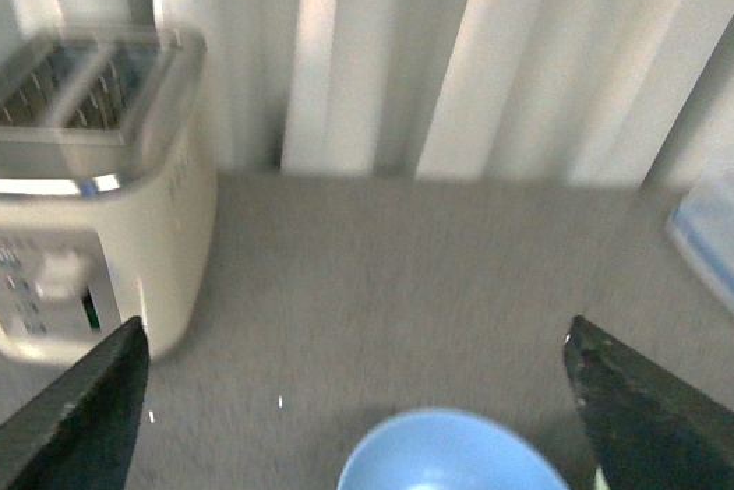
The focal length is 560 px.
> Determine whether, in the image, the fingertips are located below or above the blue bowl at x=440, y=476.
above
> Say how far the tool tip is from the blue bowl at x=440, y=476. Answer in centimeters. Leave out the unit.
29.1
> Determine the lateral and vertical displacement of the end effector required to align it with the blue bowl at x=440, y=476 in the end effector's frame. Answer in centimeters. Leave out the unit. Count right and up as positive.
(8.0, -24.2)
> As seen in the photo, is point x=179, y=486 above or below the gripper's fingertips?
below
